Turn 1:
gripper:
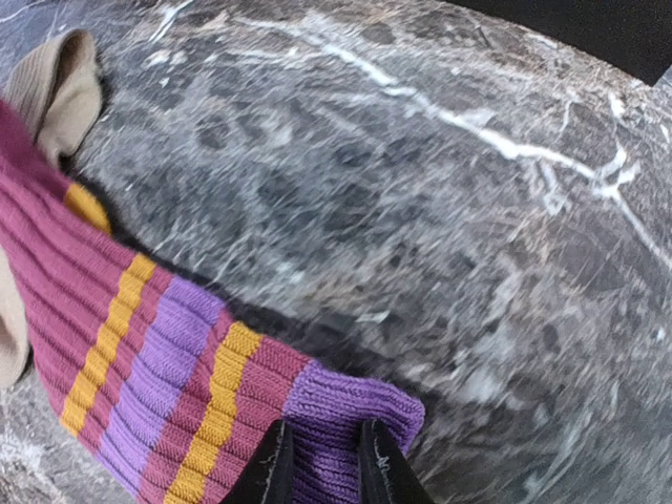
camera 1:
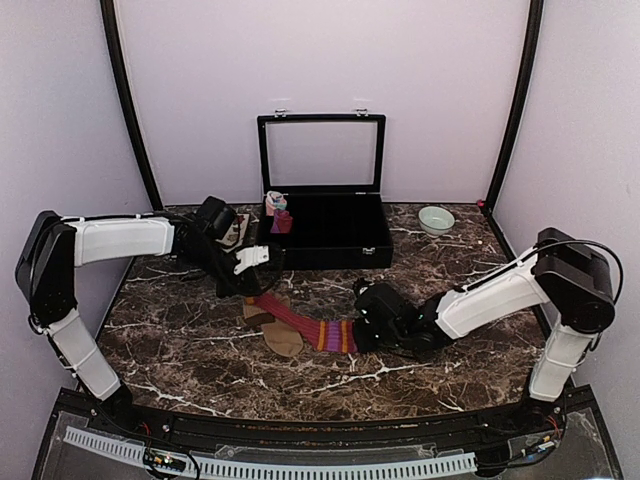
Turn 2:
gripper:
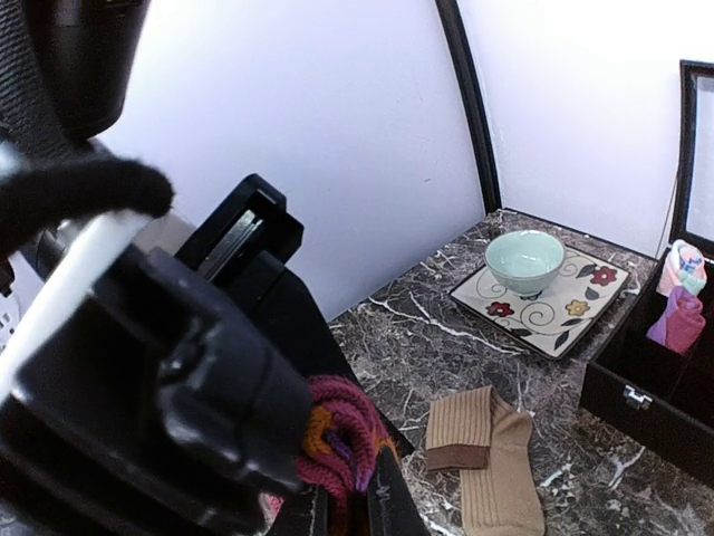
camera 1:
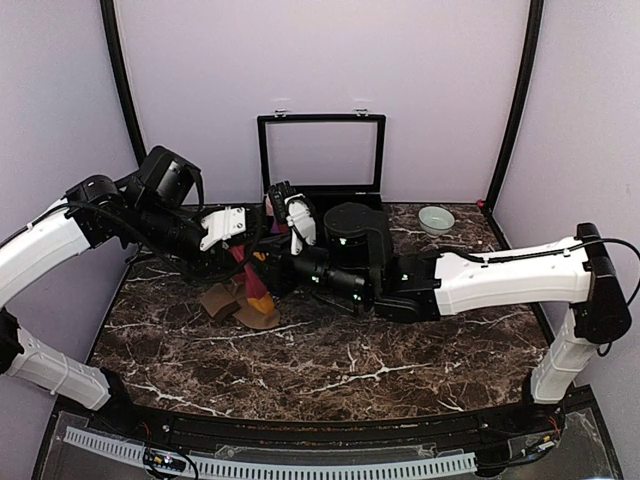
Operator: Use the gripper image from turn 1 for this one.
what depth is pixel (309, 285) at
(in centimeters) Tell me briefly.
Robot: Roughly 11.2 cm from the viewpoint.
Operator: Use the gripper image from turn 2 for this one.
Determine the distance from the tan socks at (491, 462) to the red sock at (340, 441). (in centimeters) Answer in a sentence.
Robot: The distance is about 33.5 cm.
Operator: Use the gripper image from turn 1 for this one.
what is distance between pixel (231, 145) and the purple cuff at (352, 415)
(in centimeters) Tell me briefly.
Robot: ~10.3 cm
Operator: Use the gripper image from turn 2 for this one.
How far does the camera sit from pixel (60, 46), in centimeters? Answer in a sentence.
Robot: Its depth is about 7.0 cm.
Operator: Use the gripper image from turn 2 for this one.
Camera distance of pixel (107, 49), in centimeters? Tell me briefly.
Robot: Somewhere near 8.1 cm.
